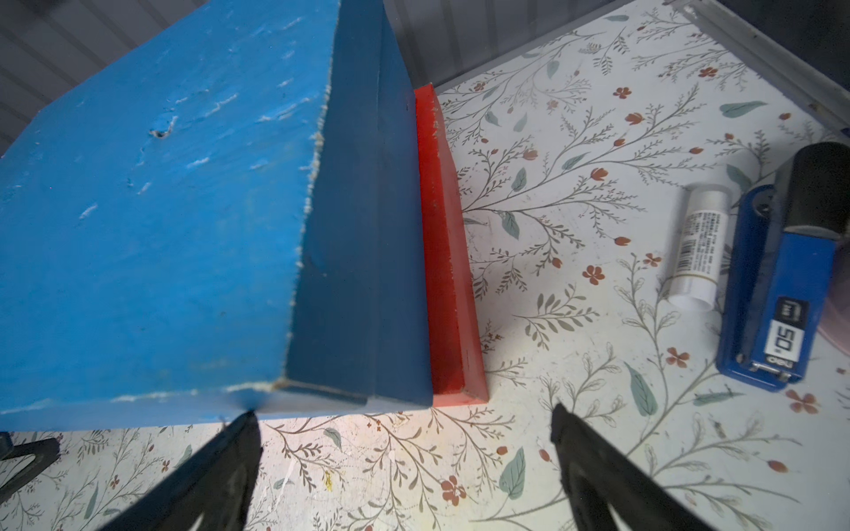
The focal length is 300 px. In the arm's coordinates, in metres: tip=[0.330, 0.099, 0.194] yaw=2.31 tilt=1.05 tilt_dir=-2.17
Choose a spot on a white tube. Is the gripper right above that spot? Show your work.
White tube: at (706, 218)
Going straight down, the gripper lands at: (494, 444)
Offset right in the picture ≈ 0.186 m
Offset up in the picture ≈ 0.143 m
Picture right, in the arm's axes = (cos(yaw), sin(yaw)) = (cos(2.31), sin(2.31)) = (-0.674, 0.739)
Picture up, in the arm's axes = (-sin(yaw), cos(yaw)) = (-0.739, -0.674)
Move = offset right * picture right + offset up * picture up = 0.186 * (-0.674, 0.739) + 0.143 * (-0.739, -0.674) = (-0.231, 0.041) m
New position = tip + move = (0.330, 0.099) + (-0.231, 0.041) = (0.099, 0.140) m
Length of the move = sqrt((-0.231)^2 + 0.041^2) = 0.235 m
Lined up (within 0.02 m)? 0.235 >= 0.02, so no
